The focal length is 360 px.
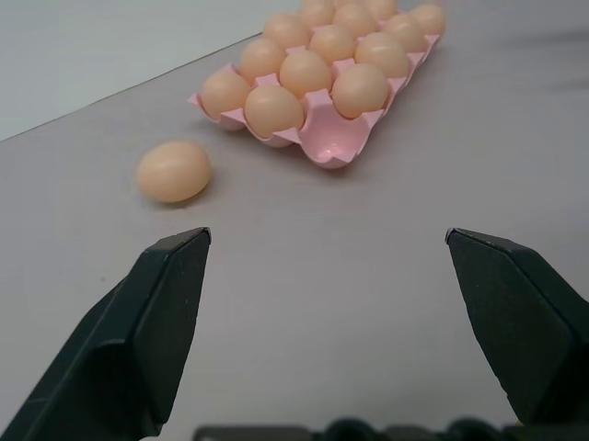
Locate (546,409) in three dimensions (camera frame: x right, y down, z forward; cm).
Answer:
(4.6, 3.4, 6.5)

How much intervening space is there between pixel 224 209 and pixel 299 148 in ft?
0.256

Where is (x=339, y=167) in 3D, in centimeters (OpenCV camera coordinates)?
(3.0, -3.7, 24.5)

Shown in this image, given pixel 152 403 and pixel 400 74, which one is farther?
pixel 400 74

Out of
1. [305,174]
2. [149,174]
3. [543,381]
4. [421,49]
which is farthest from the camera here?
[421,49]

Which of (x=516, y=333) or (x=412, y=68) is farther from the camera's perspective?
(x=412, y=68)

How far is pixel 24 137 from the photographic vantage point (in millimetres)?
283

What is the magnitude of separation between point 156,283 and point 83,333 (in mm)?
14

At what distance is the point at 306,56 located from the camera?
0.868ft

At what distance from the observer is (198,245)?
90 mm

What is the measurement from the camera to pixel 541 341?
0.066 metres

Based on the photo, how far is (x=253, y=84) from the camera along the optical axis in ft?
0.911

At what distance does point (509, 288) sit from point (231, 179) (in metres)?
0.202

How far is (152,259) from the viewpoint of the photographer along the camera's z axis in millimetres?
74

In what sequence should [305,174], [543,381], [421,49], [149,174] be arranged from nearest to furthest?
[543,381] → [149,174] → [305,174] → [421,49]

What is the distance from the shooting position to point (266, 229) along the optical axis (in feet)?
0.735

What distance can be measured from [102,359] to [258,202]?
18.3cm

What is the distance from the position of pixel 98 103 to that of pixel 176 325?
30.4 cm

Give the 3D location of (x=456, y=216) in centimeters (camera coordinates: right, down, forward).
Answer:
(10.2, -0.4, 22.6)

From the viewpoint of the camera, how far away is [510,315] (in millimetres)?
75

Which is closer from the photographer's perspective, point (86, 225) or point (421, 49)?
point (86, 225)

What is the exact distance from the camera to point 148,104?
30.8cm

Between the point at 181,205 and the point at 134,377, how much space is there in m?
0.186
